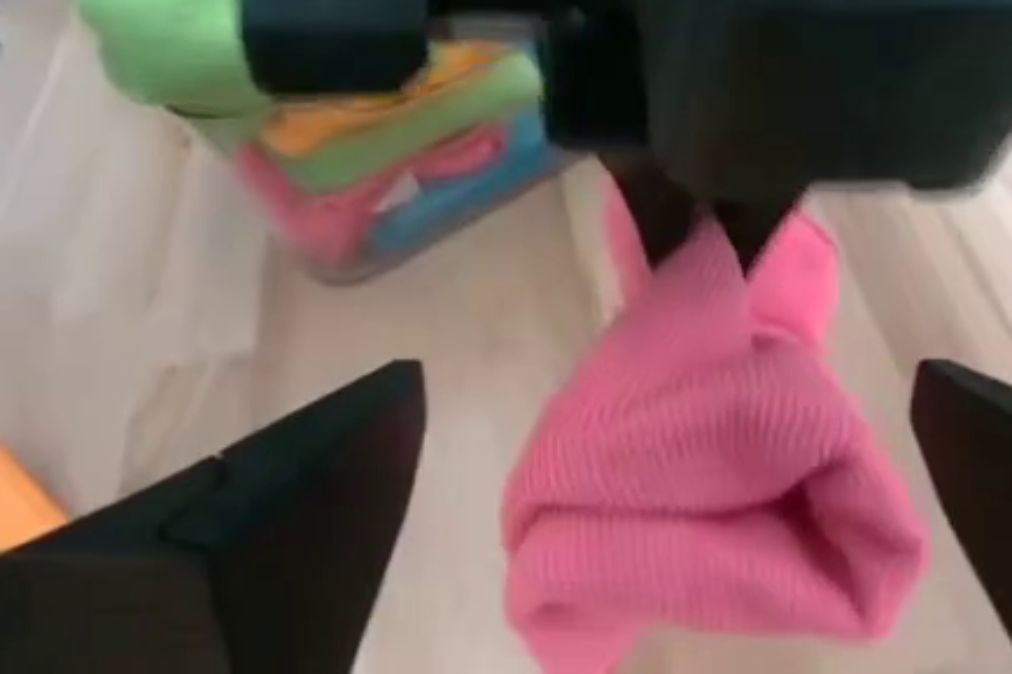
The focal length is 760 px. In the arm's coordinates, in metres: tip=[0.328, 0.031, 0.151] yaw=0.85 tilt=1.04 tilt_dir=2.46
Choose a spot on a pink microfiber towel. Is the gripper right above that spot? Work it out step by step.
Pink microfiber towel: pixel (705, 509)
Going straight down, the gripper lands at: (679, 509)
Offset right in the image ≈ 0.004 m
Offset up in the image ≈ 0.001 m
Image right, in the arm's axes = (cos(yaw), sin(yaw)) = (cos(0.85), sin(0.85)) = (0.660, 0.751)
Image up, in the arm's axes = (-sin(yaw), cos(yaw)) = (-0.751, 0.660)
Move = offset right × image right + offset up × image up = 0.004 × (0.660, 0.751) + 0.001 × (-0.751, 0.660) = (0.002, 0.004) m
New position = tip + move = (0.328, 0.031) + (0.002, 0.004) = (0.330, 0.035) m
Length of the move = √(0.002² + 0.004²) = 0.004 m
Lined up (within 0.02 m)? 0.004 < 0.02, so yes
